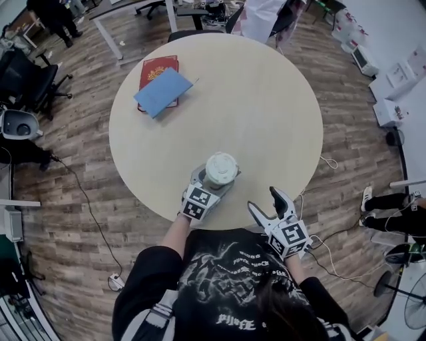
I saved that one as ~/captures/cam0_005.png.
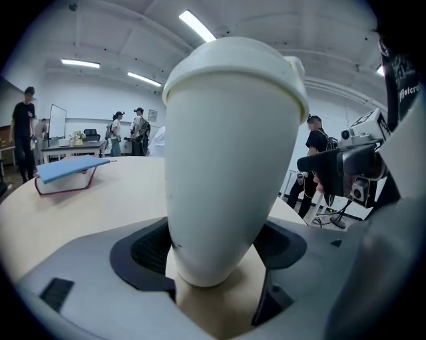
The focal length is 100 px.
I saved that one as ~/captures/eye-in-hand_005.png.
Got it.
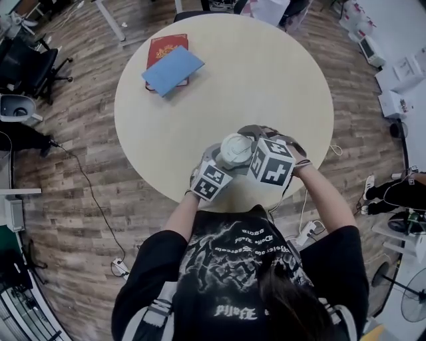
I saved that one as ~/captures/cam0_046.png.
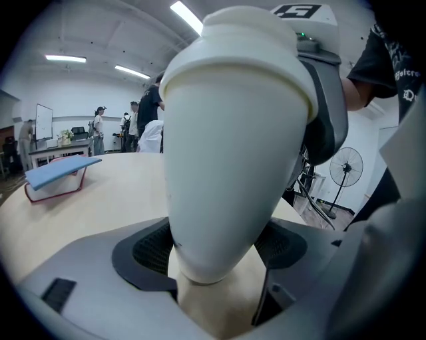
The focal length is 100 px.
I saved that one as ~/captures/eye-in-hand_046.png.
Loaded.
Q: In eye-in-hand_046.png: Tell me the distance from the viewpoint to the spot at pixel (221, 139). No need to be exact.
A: 4 cm
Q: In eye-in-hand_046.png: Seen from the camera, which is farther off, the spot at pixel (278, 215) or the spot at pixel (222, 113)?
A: the spot at pixel (278, 215)
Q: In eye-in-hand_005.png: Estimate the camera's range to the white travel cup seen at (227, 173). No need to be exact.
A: 5 cm
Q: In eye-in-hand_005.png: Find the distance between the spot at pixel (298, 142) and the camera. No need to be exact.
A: 216 cm
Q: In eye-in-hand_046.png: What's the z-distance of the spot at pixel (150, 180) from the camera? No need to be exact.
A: 30 cm
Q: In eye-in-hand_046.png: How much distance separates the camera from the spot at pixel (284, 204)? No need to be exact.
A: 28 cm
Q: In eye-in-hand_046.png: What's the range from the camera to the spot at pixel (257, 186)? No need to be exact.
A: 5 cm
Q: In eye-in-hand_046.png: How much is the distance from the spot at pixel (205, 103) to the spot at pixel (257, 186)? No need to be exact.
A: 5 cm
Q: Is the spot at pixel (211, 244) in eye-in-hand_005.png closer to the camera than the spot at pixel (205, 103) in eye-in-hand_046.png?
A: no
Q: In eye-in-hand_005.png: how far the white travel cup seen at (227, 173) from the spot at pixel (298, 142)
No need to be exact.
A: 319 cm
